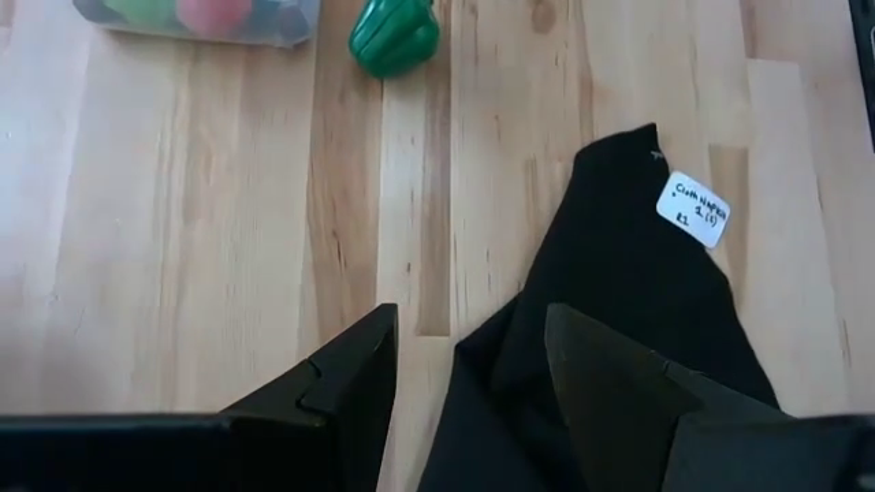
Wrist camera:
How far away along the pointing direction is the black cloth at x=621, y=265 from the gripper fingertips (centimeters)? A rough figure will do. 16 centimeters.
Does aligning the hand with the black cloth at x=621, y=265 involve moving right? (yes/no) yes
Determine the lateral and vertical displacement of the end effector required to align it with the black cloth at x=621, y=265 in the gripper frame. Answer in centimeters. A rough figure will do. Right 10 centimeters / down 5 centimeters.
